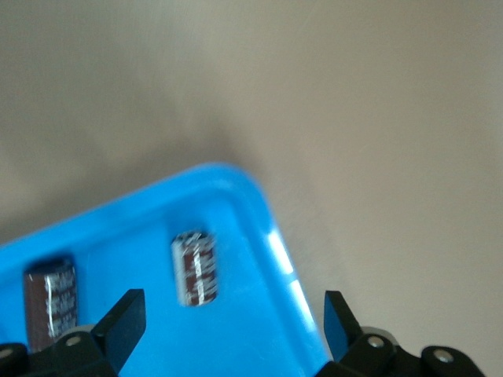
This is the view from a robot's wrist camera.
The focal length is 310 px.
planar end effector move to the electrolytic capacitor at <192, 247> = left by 1.2 inches, up by 0.8 inches
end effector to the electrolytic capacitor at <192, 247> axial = 1.8 inches
